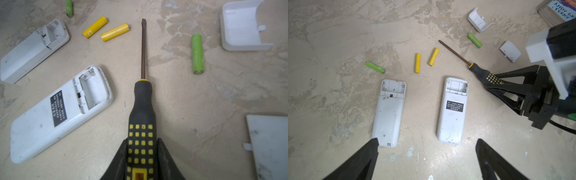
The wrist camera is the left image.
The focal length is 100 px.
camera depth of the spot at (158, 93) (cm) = 11
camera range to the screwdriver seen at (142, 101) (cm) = 9
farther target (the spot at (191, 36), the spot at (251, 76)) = spot at (191, 36)
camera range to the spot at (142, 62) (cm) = 12
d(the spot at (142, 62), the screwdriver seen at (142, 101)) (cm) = 5
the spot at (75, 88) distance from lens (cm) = 12
